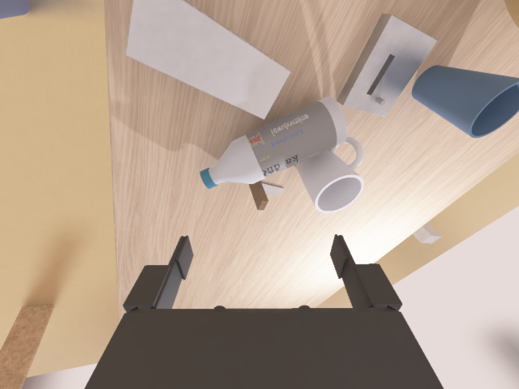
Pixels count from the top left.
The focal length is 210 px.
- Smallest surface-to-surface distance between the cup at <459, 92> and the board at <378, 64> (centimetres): 3.1 cm
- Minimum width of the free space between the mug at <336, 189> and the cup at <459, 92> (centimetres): 12.1 cm
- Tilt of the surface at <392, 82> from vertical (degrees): 90°
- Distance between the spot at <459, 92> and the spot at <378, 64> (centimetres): 11.2 cm
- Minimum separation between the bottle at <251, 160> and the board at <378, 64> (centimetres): 2.3 cm
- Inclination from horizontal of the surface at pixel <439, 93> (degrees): 84°
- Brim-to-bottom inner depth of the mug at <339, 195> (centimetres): 9.3 cm
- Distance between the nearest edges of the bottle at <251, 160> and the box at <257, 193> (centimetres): 1.5 cm
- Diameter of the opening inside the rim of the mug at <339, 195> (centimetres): 7.2 cm
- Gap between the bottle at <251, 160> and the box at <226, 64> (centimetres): 1.7 cm
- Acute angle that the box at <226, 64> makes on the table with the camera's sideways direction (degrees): 30°
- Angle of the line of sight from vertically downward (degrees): 47°
